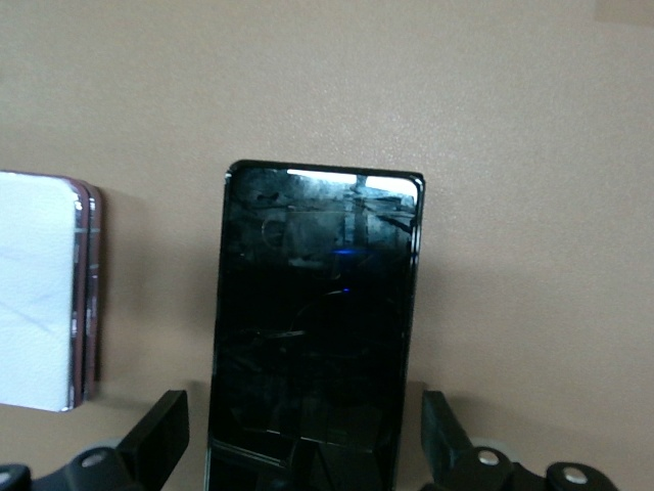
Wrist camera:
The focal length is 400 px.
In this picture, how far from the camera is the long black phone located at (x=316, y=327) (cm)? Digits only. 14.0
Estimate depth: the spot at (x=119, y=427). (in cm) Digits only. 16.2
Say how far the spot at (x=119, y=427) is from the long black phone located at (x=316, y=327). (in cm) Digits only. 9.6
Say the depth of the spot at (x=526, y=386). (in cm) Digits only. 15.1
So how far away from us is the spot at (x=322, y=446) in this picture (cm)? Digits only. 14.4
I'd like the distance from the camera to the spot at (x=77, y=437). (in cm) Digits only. 16.3
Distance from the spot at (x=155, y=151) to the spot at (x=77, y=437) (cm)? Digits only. 12.2
